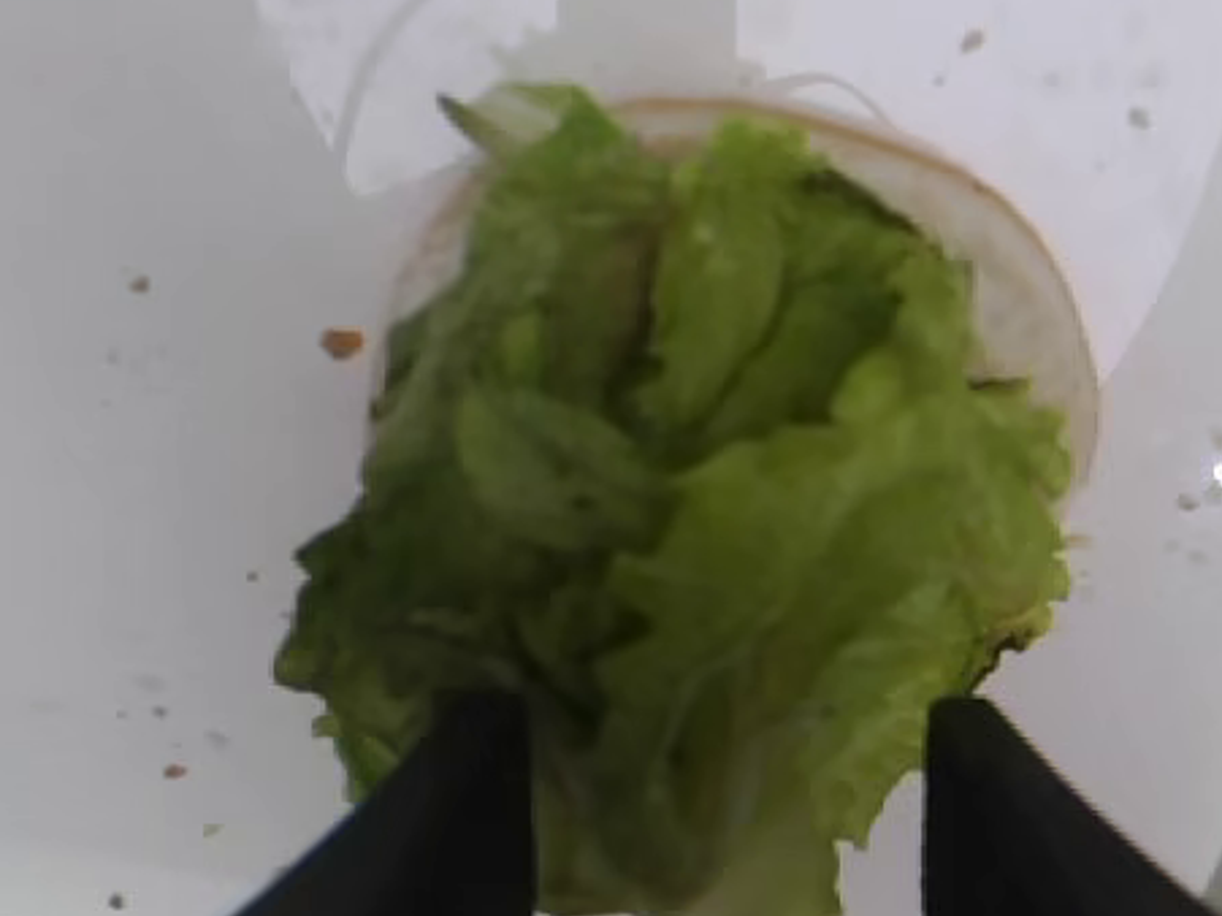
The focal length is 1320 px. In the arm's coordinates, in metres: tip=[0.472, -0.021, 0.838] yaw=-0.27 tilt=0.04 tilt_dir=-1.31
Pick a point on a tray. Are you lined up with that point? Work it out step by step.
Tray: pixel (77, 369)
Going straight down, the gripper lands at: (718, 497)
Error right in the picture ≈ -0.079 m
Error up in the picture ≈ 0.020 m
Picture right, in the arm's axes = (cos(yaw), sin(yaw)) = (cos(-0.27), sin(-0.27)) = (0.964, -0.267)
Picture up, in the arm's axes = (-sin(yaw), cos(yaw)) = (0.267, 0.964)
Move = error right · picture right + error up · picture up = -0.079 · (0.964, -0.267) + 0.020 · (0.267, 0.964) = (-0.071, 0.040) m
Target = tip + move = (0.472, -0.021) + (-0.071, 0.040) = (0.401, 0.019) m
Length of the move = √((-0.071)² + 0.040²) = 0.081 m
Lined up (within 0.02 m)? 0.081 ≥ 0.02, so no
